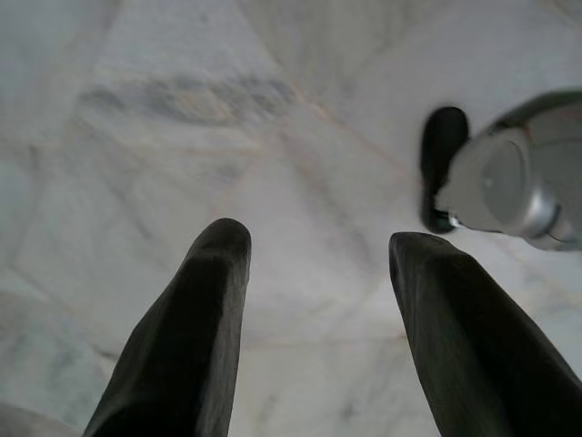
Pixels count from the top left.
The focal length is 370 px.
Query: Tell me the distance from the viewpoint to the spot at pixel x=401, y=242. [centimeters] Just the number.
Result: 9.7
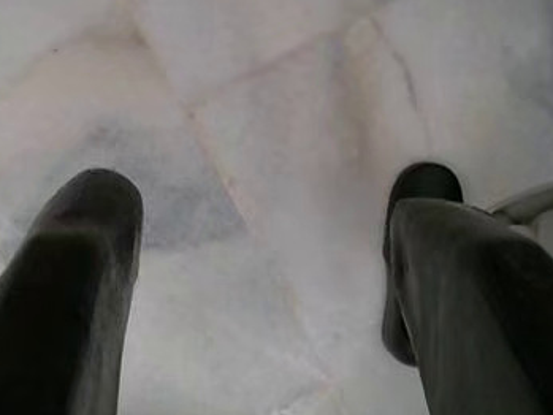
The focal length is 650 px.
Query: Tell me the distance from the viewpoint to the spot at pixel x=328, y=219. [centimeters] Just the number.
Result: 64.4
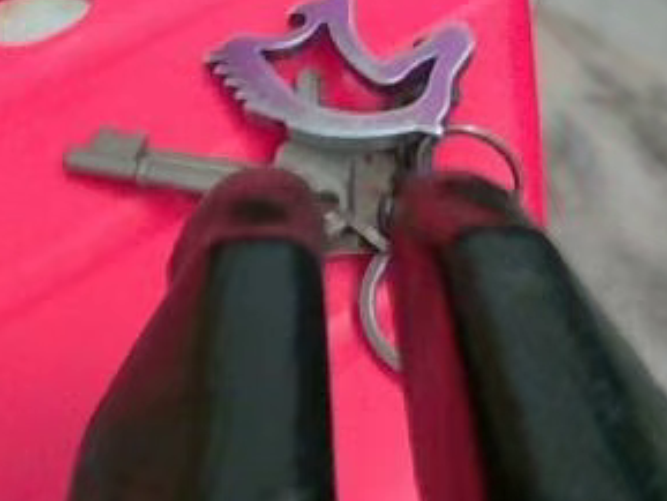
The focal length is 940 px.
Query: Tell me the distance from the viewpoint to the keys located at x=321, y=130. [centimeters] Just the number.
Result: 20.1
